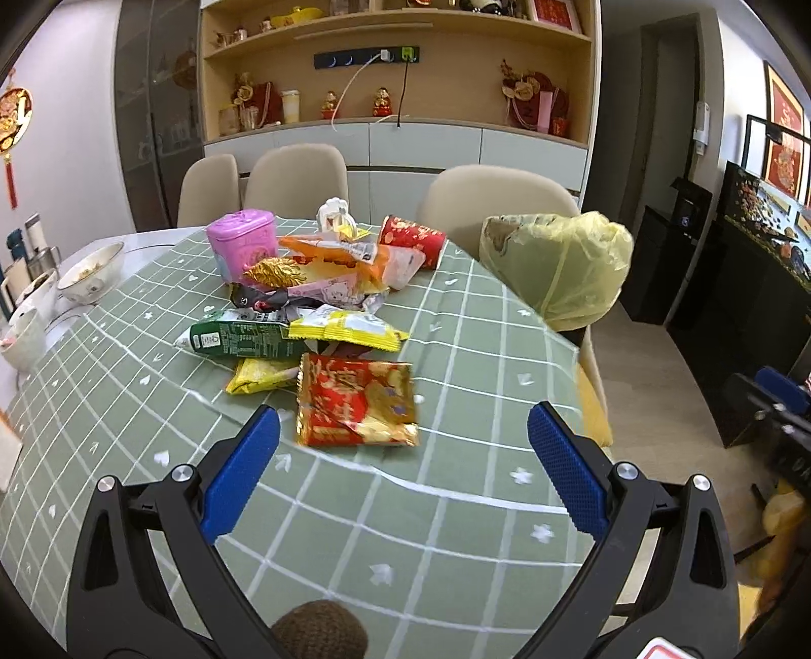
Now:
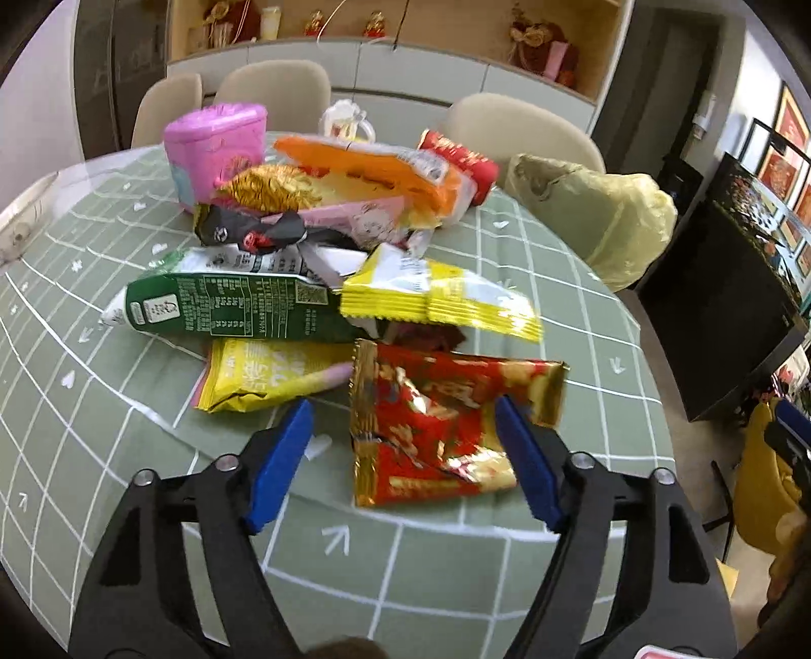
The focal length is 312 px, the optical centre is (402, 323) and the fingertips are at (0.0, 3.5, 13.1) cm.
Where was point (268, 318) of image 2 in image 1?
[268, 347]
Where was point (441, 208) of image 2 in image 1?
[376, 279]
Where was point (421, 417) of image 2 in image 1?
[329, 391]
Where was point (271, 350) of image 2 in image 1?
[269, 365]
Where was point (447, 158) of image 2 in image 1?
[401, 238]
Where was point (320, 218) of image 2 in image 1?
[304, 290]
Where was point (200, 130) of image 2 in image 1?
[231, 233]
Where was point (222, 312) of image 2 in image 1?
[243, 343]
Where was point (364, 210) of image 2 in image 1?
[330, 284]
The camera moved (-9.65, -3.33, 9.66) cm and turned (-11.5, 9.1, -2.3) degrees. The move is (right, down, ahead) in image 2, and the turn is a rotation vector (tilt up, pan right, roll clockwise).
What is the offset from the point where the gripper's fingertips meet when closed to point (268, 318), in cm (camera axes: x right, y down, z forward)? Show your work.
In image 1: (268, 347)
Lens distortion: too large to triangulate
Estimated depth ~ 14.3 cm
Right of the camera ~ -6.5 cm
Down from the camera ~ -0.3 cm
Offset = (right, down, depth) - fingertips = (-6.5, -0.3, 14.3) - (0.0, 3.5, 13.1) = (-6.5, -3.8, 1.2) cm
Between the fingers? no
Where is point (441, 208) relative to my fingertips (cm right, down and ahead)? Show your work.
In image 1: (376, 279)
Lens distortion: small
With the camera's turn undone = (376, 279) rotated by (11.5, -9.1, 2.3) degrees = (325, 208)
Disparity in x = 325 - 441 = -116 px
Pixels from centre = 325 - 402 = -77 px
Depth = (focal length * move right - pixels from centre * move ahead) / disparity = (312 * (-9.65) - (-77) * 9.66) / (-116) = (-3010.8 - (-743.82)) / (-116) = -2266.98 / (-116) = 19.5 cm
Right of the camera ~ 2.6 cm
Down from the camera ~ -7.7 cm
Offset = (right, down, depth) - fingertips = (2.6, -7.7, 19.5) - (0.0, 3.5, 13.1) = (2.6, -11.2, 6.4) cm
Between the fingers? no
